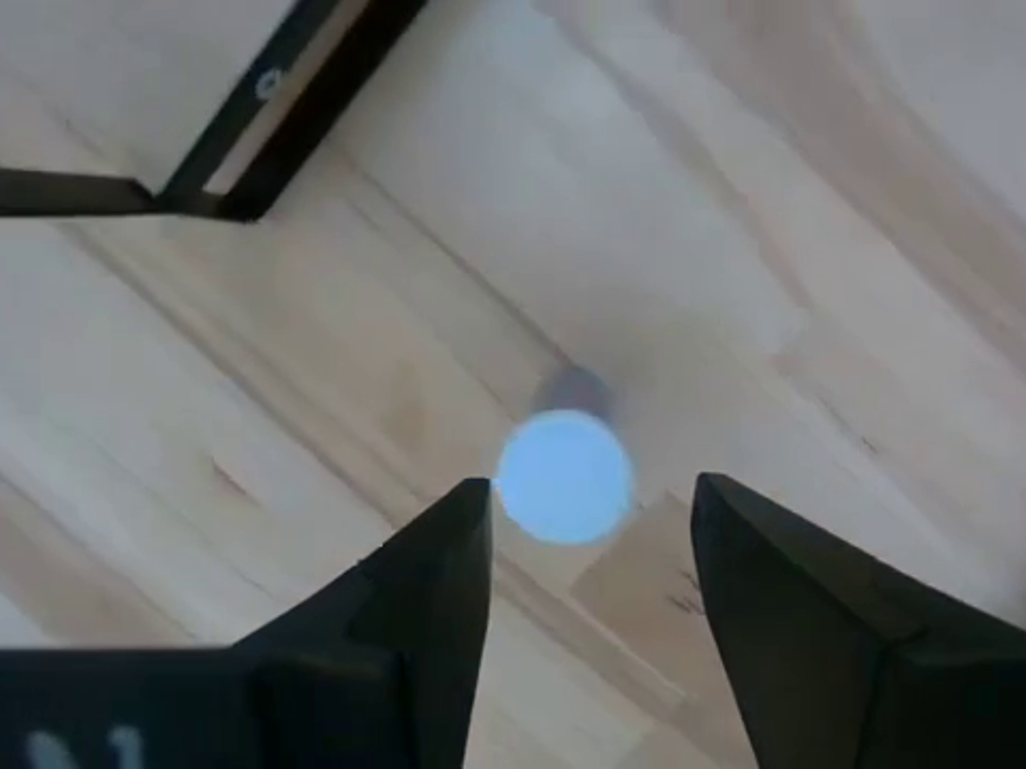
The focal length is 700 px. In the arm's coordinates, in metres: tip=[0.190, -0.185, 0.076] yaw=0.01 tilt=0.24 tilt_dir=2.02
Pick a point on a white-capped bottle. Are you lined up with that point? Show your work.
White-capped bottle: pixel (565, 475)
Going straight down, the gripper lands at: (595, 465)
Offset right in the picture ≈ -0.005 m
Offset up in the picture ≈ -0.003 m
Picture right, in the arm's axes = (cos(yaw), sin(yaw)) = (cos(0.01), sin(0.01)) = (1.000, 0.010)
Picture up, in the arm's axes = (-sin(yaw), cos(yaw)) = (-0.010, 1.000)
Move = offset right × picture right + offset up × picture up = -0.005 × (1.000, 0.010) + (-0.003) × (-0.010, 1.000) = (-0.005, -0.003) m
Target = tip + move = (0.190, -0.185) + (-0.005, -0.003) = (0.185, -0.188) m
Length of the move = √((-0.005)² + (-0.003)²) = 0.006 m
Lined up (within 0.02 m)? 0.006 < 0.02, so yes
